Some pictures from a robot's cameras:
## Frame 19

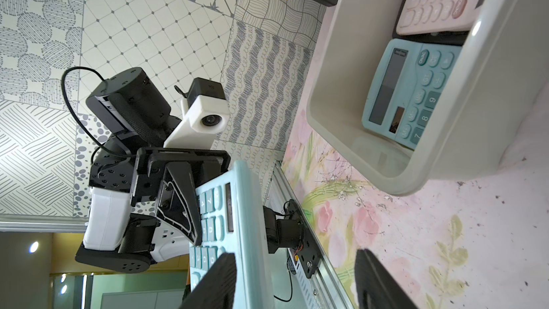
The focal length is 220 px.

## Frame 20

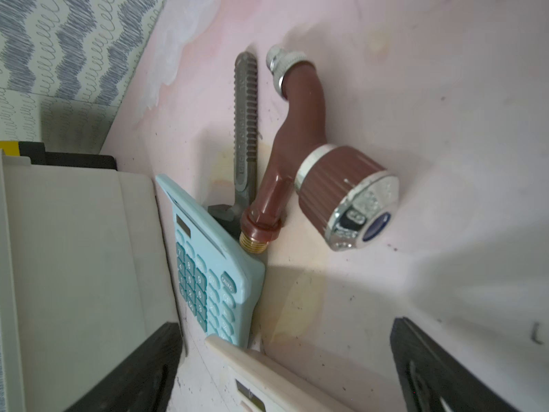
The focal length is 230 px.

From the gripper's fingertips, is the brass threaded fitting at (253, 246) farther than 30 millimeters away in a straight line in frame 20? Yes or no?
yes

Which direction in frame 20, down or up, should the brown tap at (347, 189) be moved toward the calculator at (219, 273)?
down

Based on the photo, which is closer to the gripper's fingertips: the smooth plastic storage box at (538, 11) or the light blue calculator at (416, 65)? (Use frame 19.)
smooth plastic storage box

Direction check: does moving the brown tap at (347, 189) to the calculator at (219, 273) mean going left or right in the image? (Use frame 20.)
left

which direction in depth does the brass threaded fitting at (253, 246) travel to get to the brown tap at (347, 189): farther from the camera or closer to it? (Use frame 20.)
closer

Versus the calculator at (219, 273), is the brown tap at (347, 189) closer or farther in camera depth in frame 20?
closer

